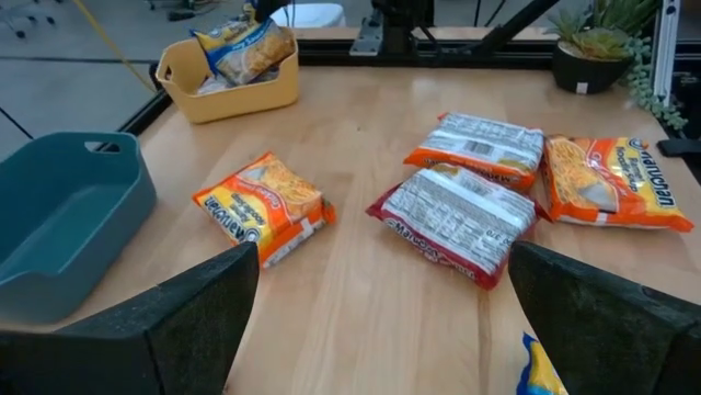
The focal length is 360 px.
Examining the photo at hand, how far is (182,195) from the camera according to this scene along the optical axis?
430mm

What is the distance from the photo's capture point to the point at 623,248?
1.068 ft

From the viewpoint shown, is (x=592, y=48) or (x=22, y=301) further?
(x=592, y=48)

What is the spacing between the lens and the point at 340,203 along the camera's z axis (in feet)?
1.301

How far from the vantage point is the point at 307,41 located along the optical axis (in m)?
0.670

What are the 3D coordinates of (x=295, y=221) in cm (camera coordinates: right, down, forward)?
(-5.6, 1.9, 34.1)

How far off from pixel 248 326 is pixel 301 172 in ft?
0.649

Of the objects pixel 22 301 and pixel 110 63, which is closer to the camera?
pixel 22 301

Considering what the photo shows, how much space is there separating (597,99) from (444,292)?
1.294ft

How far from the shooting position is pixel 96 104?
2413 millimetres

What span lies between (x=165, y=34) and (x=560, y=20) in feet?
11.872

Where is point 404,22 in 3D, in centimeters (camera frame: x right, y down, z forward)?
(8.5, -29.3, 58.2)

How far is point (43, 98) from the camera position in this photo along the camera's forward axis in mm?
2540

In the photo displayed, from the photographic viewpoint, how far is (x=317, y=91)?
57.7 centimetres

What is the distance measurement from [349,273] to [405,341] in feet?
0.264

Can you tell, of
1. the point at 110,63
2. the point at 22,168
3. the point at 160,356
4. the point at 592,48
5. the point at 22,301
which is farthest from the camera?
the point at 110,63

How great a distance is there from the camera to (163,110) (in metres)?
0.575
